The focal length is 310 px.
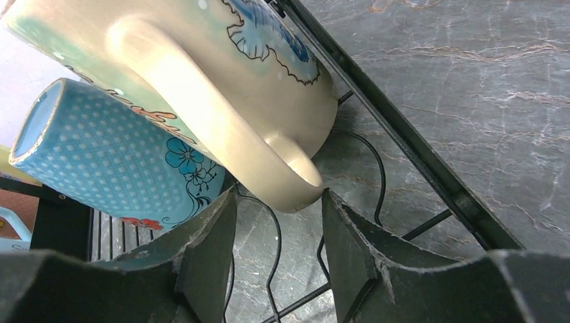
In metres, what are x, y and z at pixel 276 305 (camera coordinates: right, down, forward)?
(-0.005, 0.088, 0.189)

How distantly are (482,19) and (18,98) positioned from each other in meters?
0.769

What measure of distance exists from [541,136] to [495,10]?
0.085 m

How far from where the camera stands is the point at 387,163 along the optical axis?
184 mm

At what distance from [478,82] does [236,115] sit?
14.5 centimetres

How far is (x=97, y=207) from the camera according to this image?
0.181 metres

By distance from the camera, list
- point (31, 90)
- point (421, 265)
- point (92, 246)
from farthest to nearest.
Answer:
point (31, 90), point (92, 246), point (421, 265)

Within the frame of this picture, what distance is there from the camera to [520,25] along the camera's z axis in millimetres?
172

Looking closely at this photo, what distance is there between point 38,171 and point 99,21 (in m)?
0.099

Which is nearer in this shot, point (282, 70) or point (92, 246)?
point (282, 70)

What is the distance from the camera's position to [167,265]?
0.061 metres

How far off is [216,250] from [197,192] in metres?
0.105

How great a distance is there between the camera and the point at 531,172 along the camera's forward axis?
14.5 cm

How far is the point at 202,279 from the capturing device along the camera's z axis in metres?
0.081

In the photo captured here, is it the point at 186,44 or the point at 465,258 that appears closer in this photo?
the point at 186,44

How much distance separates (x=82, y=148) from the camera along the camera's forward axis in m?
0.153

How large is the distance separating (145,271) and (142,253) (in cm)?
2.9

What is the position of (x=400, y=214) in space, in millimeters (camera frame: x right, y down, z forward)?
(63, 29, 169)

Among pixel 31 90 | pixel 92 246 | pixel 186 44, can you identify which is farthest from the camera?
pixel 31 90

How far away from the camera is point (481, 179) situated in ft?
0.508

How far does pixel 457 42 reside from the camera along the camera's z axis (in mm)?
189

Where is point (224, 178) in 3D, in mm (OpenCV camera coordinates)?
(-42, 12, 216)

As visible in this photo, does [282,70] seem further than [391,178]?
No
